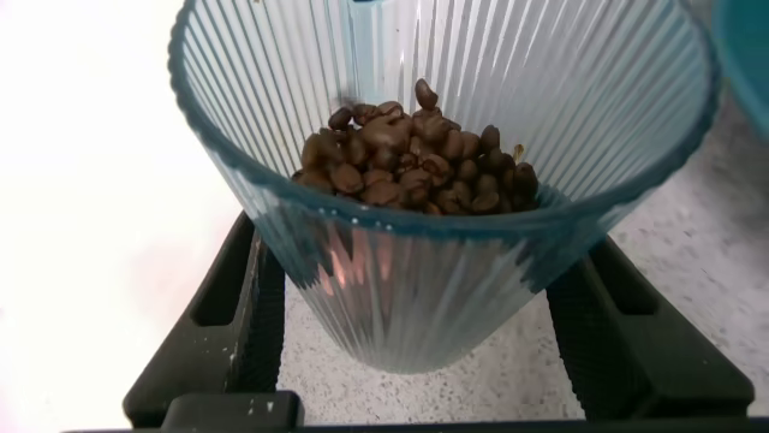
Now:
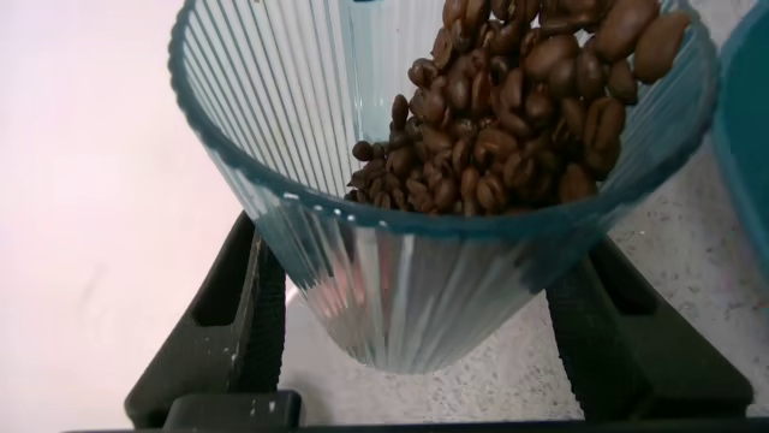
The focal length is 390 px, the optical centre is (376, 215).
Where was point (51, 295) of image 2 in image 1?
out of view
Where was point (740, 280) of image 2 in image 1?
[735, 215]
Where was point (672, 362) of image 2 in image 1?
on the gripper
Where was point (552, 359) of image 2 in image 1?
hidden
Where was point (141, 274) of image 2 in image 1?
[56, 323]
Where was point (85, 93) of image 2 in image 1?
out of view
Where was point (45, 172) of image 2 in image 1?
out of view
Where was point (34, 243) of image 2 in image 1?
out of view
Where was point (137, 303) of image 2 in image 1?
[53, 361]
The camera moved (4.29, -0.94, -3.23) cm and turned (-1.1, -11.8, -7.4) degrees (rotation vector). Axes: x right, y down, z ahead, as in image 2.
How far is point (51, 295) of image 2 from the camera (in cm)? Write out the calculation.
Same point in image 1: out of view, so can't triangulate
Estimated depth ≈ 41.6 cm
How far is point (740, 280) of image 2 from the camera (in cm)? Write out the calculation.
Same point in image 1: (735, 215)
Lens distortion: small
Without the rotation = (735, 215) rotated by (1.1, 11.8, 7.4) degrees = (917, 271)
Shift in x = 917 − 740 = 177 px
Pixels from centre = 917 − 376 = 541 px
Depth = (focal length × move right − pixels from centre × move ahead) / shift = (390 × 4.29 − 541 × (-3.23)) / 177 = (1673.1 − (-1747.43)) / 177 = 3420.53 / 177 = 19.3 cm
